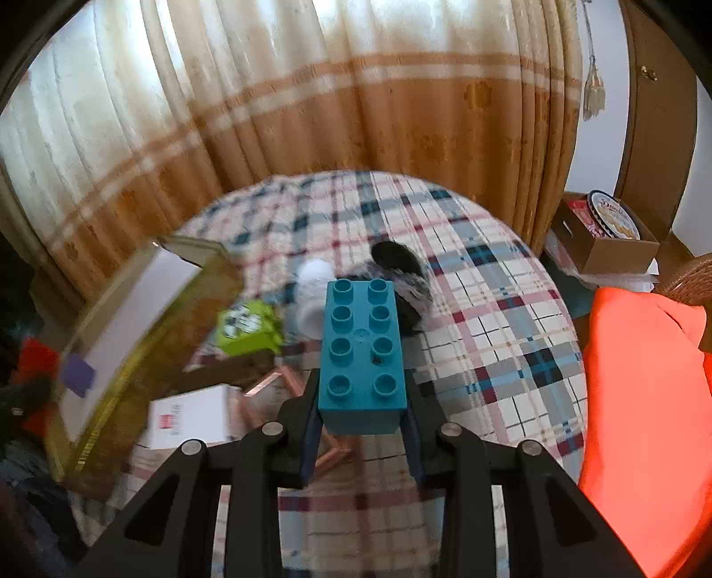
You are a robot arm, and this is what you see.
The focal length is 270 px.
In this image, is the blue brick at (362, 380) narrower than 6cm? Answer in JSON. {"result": true}
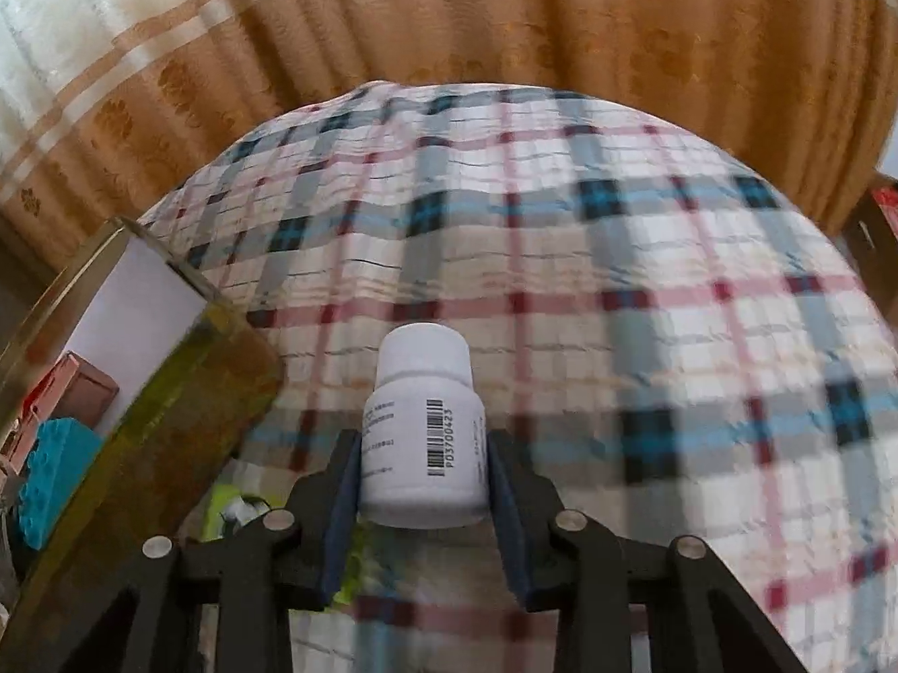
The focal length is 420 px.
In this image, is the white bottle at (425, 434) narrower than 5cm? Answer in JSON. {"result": true}
